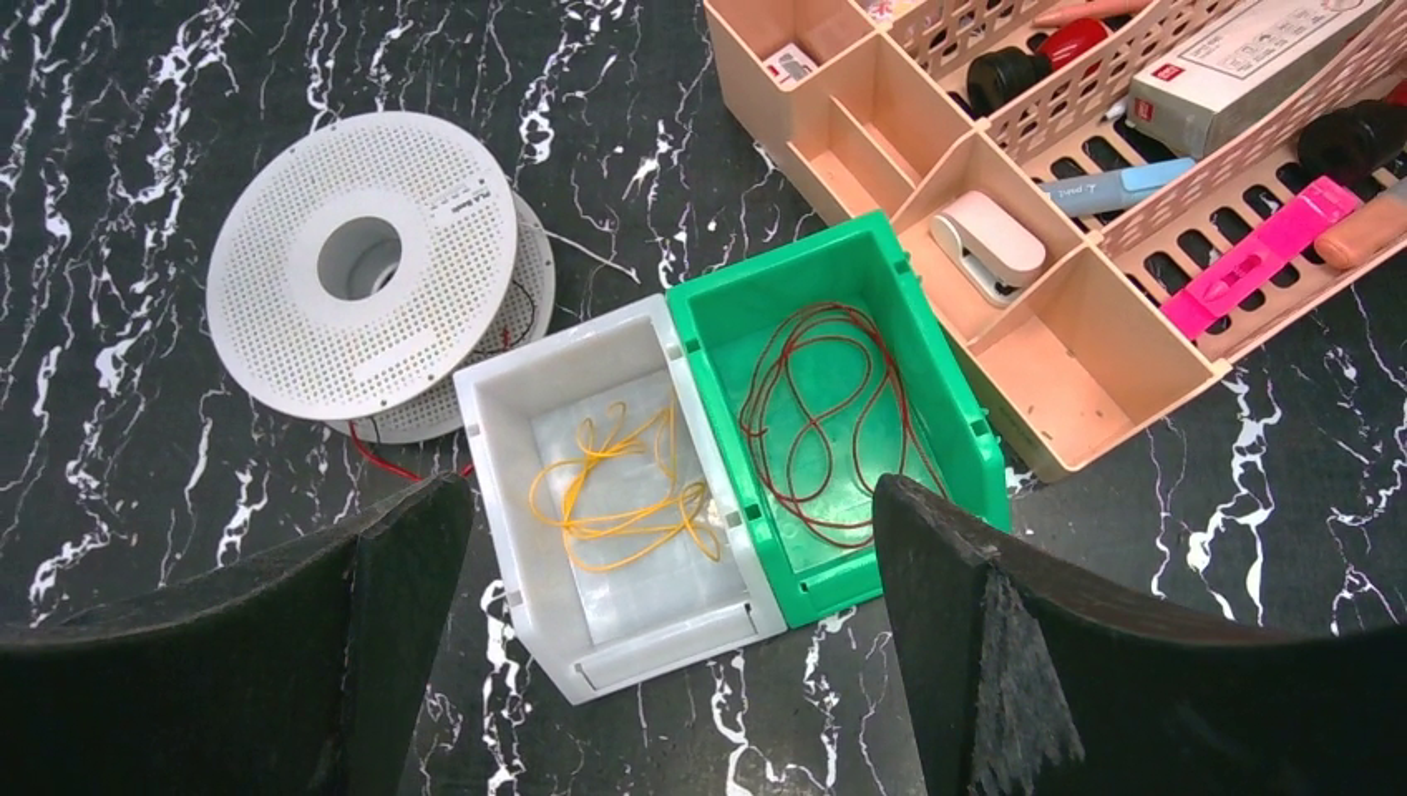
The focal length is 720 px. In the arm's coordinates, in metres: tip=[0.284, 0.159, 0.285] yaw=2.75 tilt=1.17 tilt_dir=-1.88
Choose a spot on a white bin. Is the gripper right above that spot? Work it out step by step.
White bin: at (691, 622)
Spot straight below the gripper: (761, 562)
Error right in the picture: about -0.040 m
Error up in the picture: about -0.026 m
Picture right, in the arm's axes = (cos(yaw), sin(yaw)) = (cos(2.75), sin(2.75)) = (-0.924, 0.382)
Picture up, in the arm's axes = (-sin(yaw), cos(yaw)) = (-0.382, -0.924)
Move = error right * picture right + error up * picture up = -0.040 * (-0.924, 0.382) + (-0.026) * (-0.382, -0.924) = (0.047, 0.009) m
Goal = tip + move = (0.284, 0.159) + (0.047, 0.009) = (0.331, 0.168) m
Distance to move = sqrt(0.047^2 + 0.009^2) = 0.048 m
Lined up (within 0.02 m)? 0.048 >= 0.02, so no
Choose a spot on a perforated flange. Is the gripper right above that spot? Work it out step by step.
Perforated flange: at (369, 232)
Spot straight below the gripper: (761, 562)
Error right in the picture: about -0.241 m
Error up in the picture: about 0.208 m
Picture right, in the arm's axes = (cos(yaw), sin(yaw)) = (cos(2.75), sin(2.75)) = (-0.924, 0.382)
Picture up, in the arm's axes = (-sin(yaw), cos(yaw)) = (-0.382, -0.924)
Move = error right * picture right + error up * picture up = -0.241 * (-0.924, 0.382) + 0.208 * (-0.382, -0.924) = (0.143, -0.284) m
Goal = tip + move = (0.284, 0.159) + (0.143, -0.284) = (0.427, -0.125) m
Distance to move = sqrt(0.143^2 + (-0.284)^2) = 0.318 m
Lined up (within 0.02 m)? 0.318 >= 0.02, so no
